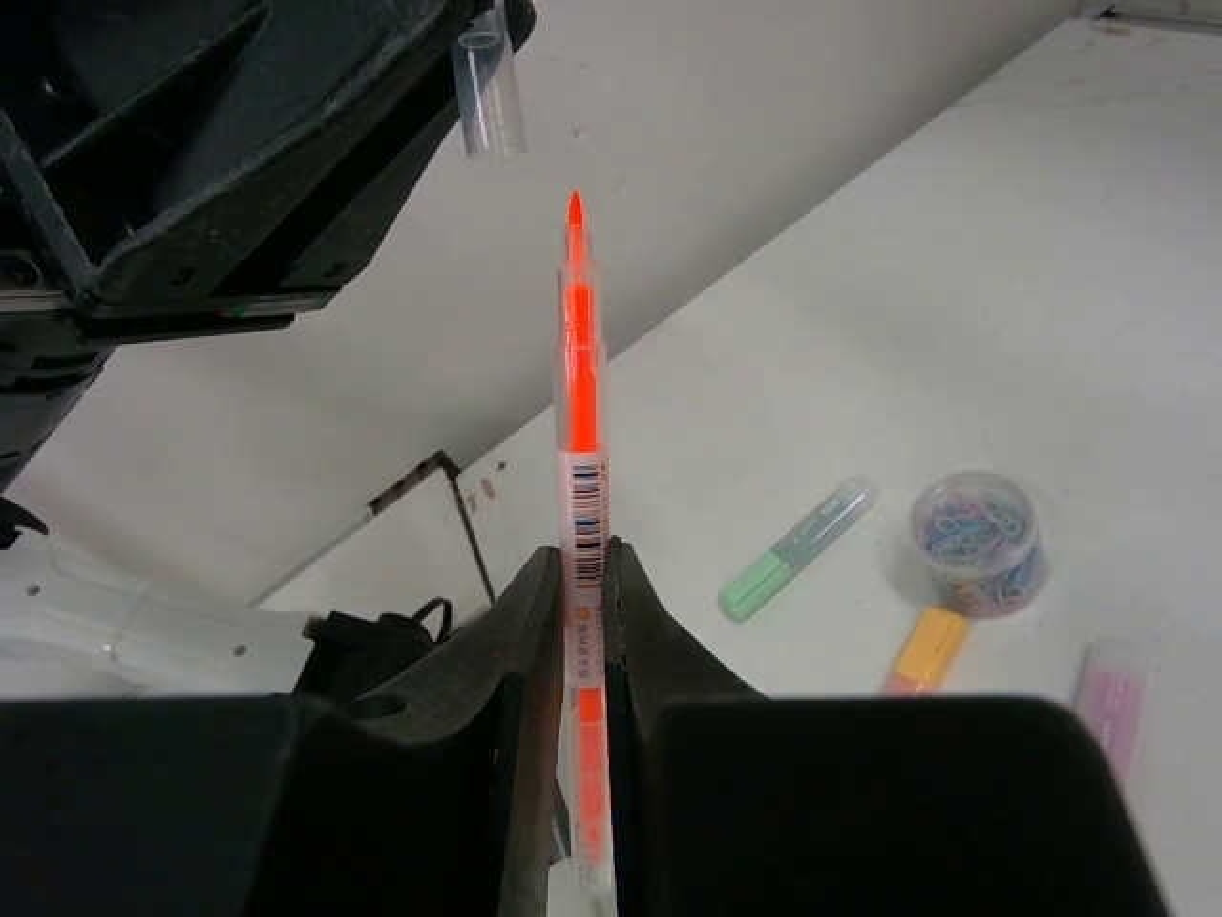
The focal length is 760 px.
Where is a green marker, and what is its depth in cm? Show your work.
Pixel: (829, 520)
Edge pixels: (724, 613), (868, 483)
Apparent span = sqrt((868 - 724)^2 + (613 - 483)^2) = 194 px
Physical span: about 12.0 cm
Depth = focal length * physical span / apparent span = 760 * 12.0 / 194 = 47.0 cm
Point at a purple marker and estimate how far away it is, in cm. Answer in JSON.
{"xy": [1110, 692], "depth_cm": 33.4}
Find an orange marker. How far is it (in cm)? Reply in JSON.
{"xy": [579, 342], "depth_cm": 13.8}
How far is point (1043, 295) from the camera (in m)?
0.499
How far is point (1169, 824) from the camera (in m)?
0.307
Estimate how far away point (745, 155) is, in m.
0.675
